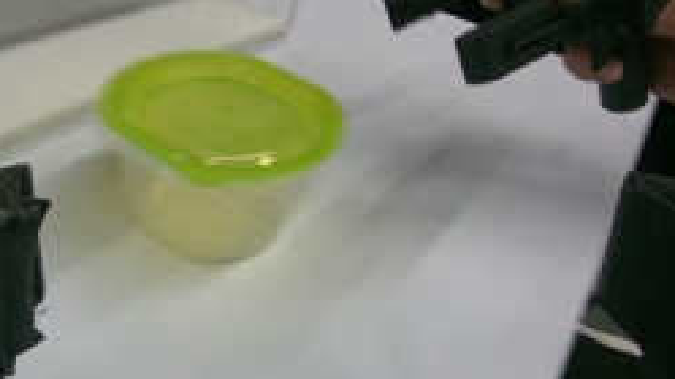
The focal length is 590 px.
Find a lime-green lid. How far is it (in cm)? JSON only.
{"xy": [234, 123], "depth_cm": 26.0}
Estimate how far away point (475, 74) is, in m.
0.241
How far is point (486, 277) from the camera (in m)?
0.290
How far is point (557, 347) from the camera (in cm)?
25.9
